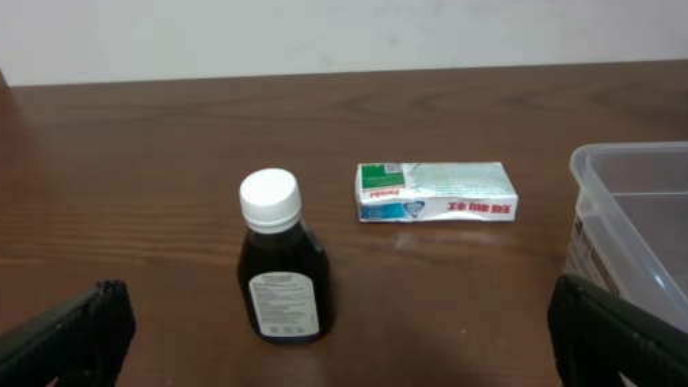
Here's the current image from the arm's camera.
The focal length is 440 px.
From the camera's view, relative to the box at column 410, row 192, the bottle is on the left.
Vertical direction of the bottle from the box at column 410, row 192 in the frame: down
